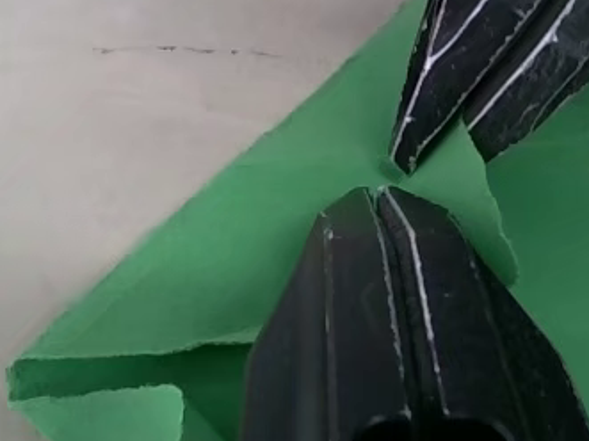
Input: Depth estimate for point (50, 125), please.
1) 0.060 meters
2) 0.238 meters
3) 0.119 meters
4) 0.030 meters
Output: 3
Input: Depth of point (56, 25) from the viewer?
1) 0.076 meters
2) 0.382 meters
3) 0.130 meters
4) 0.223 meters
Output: 3
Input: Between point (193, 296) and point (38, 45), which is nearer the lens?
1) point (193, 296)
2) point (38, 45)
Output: 1
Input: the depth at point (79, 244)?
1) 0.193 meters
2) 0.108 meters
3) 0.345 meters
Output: 2
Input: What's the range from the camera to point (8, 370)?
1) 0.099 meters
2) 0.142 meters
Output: 1
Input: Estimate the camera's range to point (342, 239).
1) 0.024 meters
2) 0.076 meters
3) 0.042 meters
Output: 2
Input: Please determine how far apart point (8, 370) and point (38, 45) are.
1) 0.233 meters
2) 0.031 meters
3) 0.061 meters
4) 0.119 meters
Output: 3
